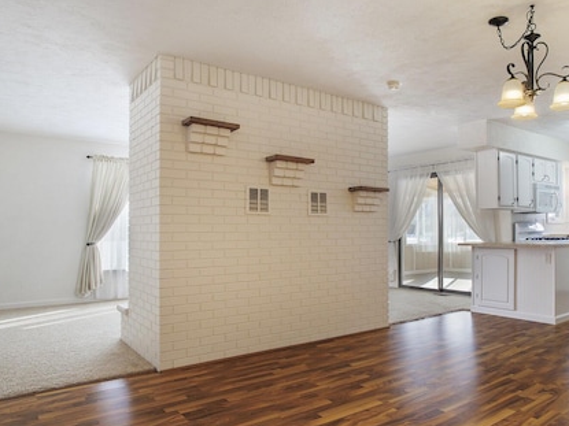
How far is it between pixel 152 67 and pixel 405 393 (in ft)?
11.0

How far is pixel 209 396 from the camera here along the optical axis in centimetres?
318

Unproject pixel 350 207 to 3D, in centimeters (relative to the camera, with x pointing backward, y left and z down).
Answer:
(-496, -75, -6)

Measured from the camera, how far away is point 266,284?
14.3 ft

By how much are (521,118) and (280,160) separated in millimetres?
2178

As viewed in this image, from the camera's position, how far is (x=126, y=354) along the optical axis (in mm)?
4325

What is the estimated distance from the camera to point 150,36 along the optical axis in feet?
11.6

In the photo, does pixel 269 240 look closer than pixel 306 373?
No

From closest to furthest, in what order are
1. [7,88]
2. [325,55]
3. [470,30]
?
[470,30] → [325,55] → [7,88]

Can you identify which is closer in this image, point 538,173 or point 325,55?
point 325,55

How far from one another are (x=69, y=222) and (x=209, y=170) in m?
4.15

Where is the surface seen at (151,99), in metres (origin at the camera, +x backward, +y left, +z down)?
(-4.09, 1.14, -0.99)

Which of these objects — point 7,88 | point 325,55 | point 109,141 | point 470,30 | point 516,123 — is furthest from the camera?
point 109,141

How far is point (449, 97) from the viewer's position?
4762 millimetres

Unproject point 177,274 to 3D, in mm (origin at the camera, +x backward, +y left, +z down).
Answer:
(-3917, 888, 527)

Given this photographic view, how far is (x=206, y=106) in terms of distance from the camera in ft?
13.5

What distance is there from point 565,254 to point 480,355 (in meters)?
2.33

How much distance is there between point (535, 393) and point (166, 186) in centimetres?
325

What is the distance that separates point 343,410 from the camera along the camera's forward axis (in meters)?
2.79

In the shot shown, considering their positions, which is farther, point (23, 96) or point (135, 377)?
point (23, 96)

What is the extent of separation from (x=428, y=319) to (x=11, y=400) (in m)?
4.26

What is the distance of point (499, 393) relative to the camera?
9.59 ft
